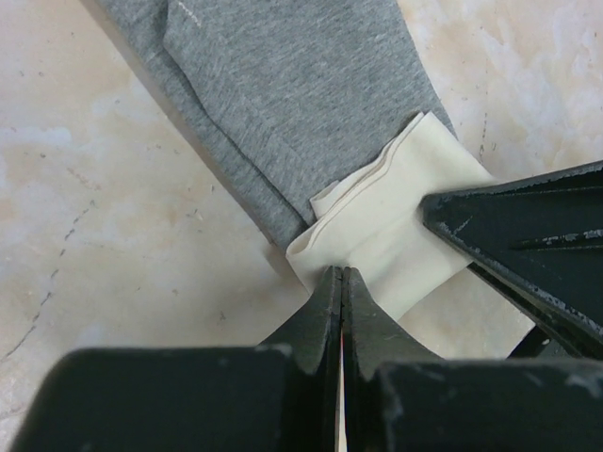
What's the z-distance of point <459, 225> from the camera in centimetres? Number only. 14.6
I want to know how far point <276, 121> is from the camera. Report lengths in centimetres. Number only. 13.3
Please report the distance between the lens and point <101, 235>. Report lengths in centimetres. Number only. 13.0
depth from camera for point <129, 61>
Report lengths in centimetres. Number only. 13.0
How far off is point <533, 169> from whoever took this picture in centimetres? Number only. 19.3
